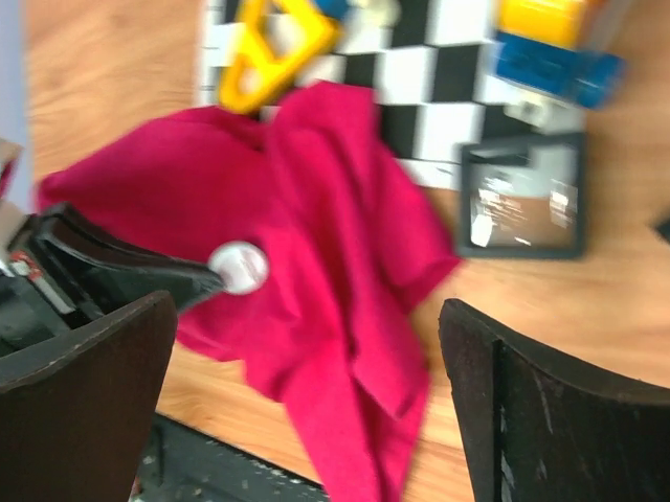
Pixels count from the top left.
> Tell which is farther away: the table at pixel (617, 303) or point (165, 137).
point (165, 137)
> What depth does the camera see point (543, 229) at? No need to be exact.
26 centimetres
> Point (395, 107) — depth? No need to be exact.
31 centimetres
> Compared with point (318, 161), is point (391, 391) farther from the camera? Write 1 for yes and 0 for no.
0
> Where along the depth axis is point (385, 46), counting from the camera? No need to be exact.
31 centimetres
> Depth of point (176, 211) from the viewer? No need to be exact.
35 centimetres
